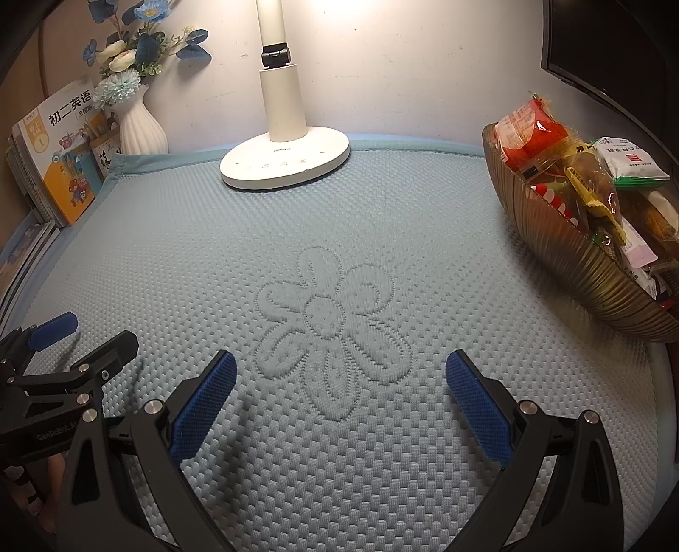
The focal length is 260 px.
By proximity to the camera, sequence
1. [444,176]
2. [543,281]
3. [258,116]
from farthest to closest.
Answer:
[258,116] > [444,176] > [543,281]

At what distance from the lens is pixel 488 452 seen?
6.1 cm

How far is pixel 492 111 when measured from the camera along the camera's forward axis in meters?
0.273

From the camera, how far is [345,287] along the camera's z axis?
16.1 centimetres

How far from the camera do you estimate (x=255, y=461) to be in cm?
9.9

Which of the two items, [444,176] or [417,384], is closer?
[417,384]

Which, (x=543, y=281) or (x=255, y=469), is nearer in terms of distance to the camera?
(x=255, y=469)

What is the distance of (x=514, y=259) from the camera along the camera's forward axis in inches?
6.51

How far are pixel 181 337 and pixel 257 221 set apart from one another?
0.372 feet

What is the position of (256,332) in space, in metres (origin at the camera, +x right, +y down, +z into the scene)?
(-0.048, 0.029, 0.144)

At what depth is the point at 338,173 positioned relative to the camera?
25.0cm

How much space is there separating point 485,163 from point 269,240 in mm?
263

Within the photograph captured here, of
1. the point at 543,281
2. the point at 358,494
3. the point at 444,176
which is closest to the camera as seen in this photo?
the point at 358,494

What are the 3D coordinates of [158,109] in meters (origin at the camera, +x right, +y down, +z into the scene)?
(-0.331, -0.314, 0.317)

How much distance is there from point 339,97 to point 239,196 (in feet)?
0.702

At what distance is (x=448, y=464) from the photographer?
0.092m

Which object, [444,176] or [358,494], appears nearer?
[358,494]

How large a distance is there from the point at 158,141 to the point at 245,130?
0.165 meters

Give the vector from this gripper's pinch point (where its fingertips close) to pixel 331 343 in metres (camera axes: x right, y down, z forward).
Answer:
(-0.005, -0.003, 0.009)

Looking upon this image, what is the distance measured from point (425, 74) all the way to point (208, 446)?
0.438 m

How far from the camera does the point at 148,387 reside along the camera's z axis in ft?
0.397

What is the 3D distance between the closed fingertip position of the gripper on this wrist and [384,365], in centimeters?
2.3

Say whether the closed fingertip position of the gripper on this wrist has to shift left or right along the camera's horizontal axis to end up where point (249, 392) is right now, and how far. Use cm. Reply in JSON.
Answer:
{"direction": "left", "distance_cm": 4.8}

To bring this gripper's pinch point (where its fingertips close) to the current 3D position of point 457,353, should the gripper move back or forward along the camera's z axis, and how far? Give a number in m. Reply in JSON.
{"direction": "back", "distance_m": 0.027}

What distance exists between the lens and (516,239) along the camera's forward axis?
179mm

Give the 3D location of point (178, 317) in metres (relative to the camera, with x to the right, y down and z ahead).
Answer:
(-0.108, 0.025, 0.153)

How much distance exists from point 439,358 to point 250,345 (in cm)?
10.3
